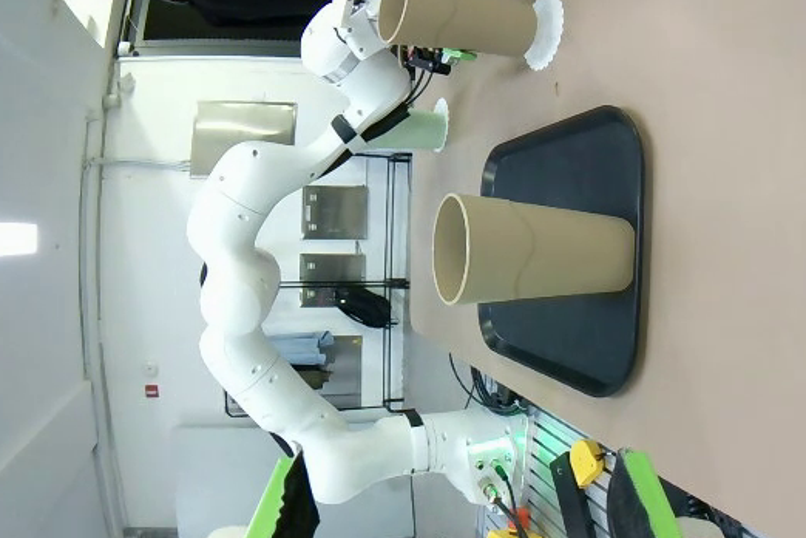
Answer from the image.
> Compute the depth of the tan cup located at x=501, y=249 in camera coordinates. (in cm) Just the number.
39.8
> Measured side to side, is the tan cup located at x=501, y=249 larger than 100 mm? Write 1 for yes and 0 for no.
0
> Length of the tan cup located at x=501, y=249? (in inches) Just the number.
6.6
